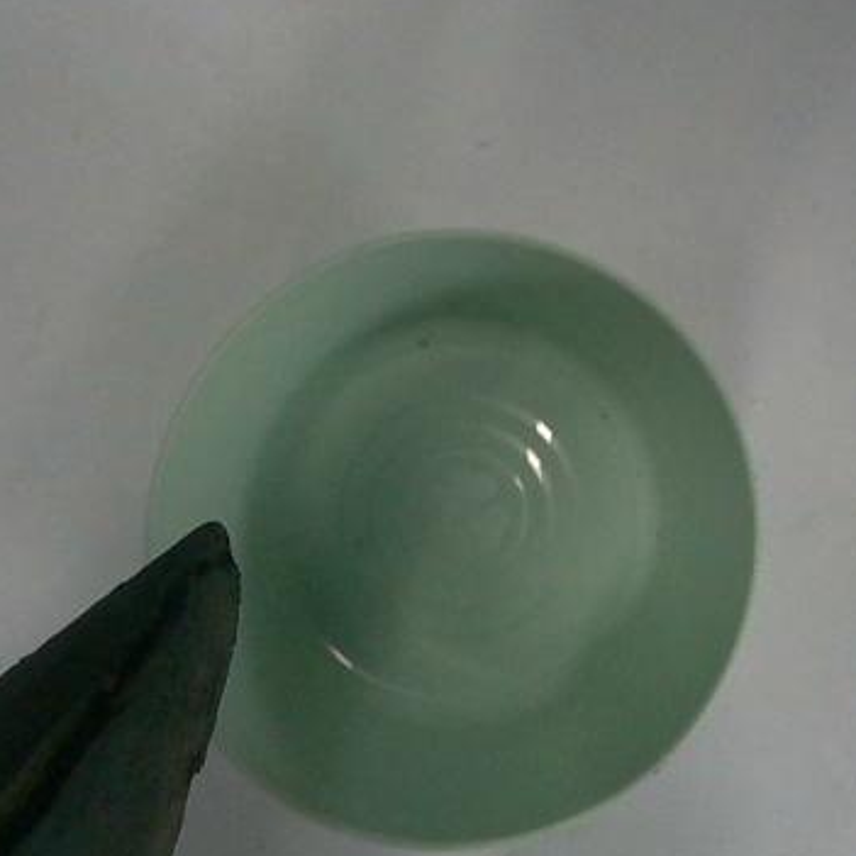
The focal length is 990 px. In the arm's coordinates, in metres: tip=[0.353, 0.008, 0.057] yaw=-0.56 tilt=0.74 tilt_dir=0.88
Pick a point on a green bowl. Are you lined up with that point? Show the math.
Green bowl: at (467, 457)
Spot straight below the gripper: (531, 555)
Offset right in the image ≈ -0.016 m
Offset up in the image ≈ 0.023 m
Image right, in the arm's axes = (cos(yaw), sin(yaw)) = (cos(-0.56), sin(-0.56)) = (0.847, -0.531)
Image up, in the arm's axes = (-sin(yaw), cos(yaw)) = (0.531, 0.847)
Move = offset right × image right + offset up × image up = -0.016 × (0.847, -0.531) + 0.023 × (0.531, 0.847) = (-0.001, 0.028) m
Goal = tip + move = (0.353, 0.008) + (-0.001, 0.028) = (0.352, 0.036) m
Length of the move = √((-0.001)² + 0.028²) = 0.028 m
Lined up (within 0.02 m)? 0.028 ≥ 0.02, so no
